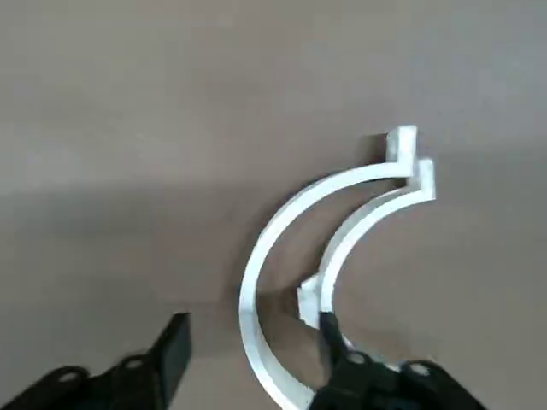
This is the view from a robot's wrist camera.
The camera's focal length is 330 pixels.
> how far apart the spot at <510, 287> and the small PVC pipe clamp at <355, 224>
It comes to 10.8cm.
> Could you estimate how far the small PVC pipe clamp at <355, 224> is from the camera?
I'd say 16.9cm.
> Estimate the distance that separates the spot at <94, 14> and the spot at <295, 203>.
14.9cm
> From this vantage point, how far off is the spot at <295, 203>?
The depth is 16.5cm.
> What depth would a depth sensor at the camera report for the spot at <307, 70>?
18.0cm.
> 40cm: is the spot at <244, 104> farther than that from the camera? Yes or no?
no
